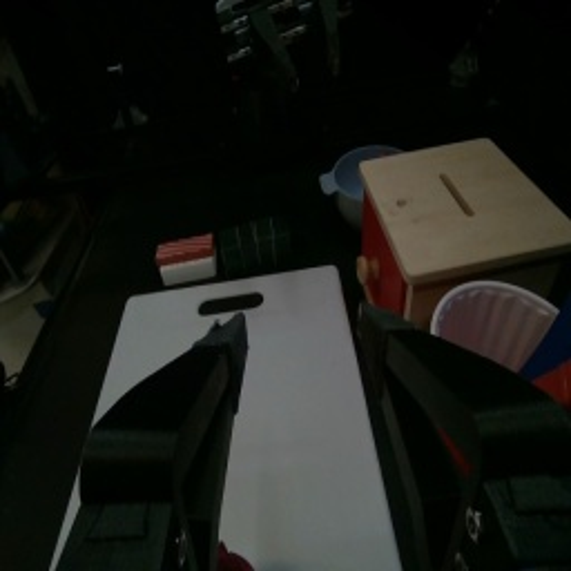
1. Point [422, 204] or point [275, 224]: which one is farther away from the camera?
point [275, 224]
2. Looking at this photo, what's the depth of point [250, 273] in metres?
0.44
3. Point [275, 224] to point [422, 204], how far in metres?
0.18
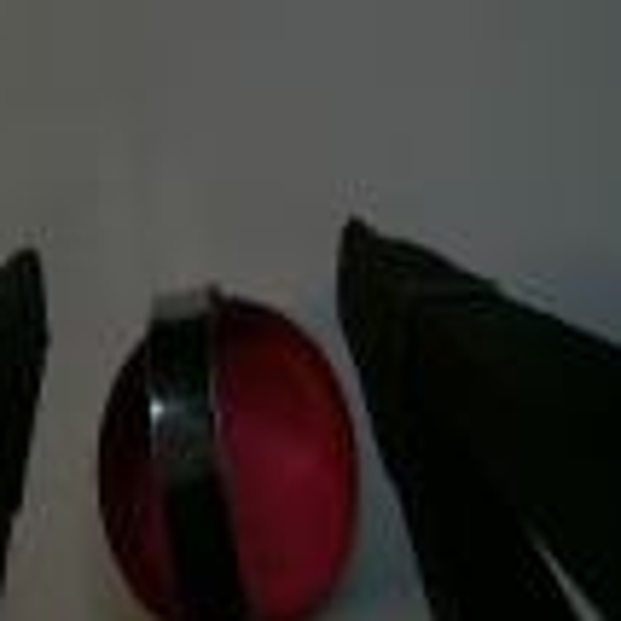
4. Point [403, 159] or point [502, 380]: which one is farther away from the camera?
point [403, 159]
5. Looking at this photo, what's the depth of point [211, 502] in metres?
0.15
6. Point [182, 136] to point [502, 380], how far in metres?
0.14
